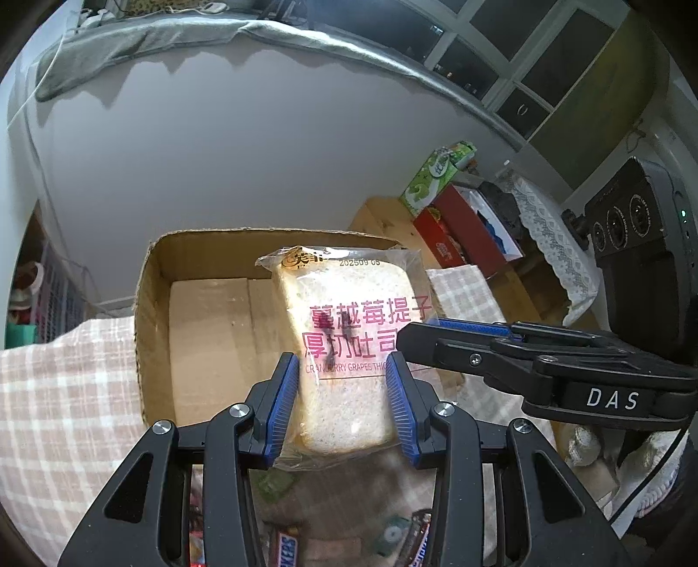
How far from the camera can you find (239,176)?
0.57 meters

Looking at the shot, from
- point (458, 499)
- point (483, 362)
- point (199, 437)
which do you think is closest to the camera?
point (458, 499)

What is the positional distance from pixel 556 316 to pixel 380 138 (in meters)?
1.21

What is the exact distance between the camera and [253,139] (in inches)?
19.64

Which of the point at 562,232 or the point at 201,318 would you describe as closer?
the point at 201,318

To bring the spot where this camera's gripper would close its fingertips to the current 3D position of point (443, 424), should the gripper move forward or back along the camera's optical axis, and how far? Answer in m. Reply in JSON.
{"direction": "back", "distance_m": 0.061}

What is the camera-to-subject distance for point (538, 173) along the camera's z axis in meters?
1.01

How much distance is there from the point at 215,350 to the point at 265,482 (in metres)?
0.12

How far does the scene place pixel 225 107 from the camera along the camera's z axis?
0.40 meters

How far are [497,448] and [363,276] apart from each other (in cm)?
10.2

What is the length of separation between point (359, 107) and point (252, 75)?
26.6cm

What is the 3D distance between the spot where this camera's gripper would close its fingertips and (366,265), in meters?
0.05

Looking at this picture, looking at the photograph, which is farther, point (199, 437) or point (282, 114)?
point (282, 114)

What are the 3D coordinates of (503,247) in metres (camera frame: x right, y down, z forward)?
(0.544, -0.147, 0.796)

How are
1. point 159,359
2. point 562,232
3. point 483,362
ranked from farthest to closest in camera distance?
point 562,232
point 159,359
point 483,362

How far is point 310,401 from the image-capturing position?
108mm

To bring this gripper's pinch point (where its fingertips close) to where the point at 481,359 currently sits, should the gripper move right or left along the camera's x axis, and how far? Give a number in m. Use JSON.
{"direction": "right", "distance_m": 0.053}

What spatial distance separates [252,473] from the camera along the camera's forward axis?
171 millimetres

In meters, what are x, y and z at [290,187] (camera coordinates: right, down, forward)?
(-0.146, -0.277, 0.681)

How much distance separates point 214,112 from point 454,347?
1.843 feet

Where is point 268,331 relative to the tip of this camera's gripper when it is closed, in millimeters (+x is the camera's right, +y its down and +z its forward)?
(-69, 3, 107)

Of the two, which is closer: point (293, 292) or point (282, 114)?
point (293, 292)

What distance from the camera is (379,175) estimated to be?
2.557 ft

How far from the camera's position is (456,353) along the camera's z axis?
0.325 feet

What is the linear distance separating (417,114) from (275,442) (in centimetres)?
77.1

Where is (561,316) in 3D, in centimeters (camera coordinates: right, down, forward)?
(108.8, 13.4, 101.4)

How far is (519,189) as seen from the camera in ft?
3.19
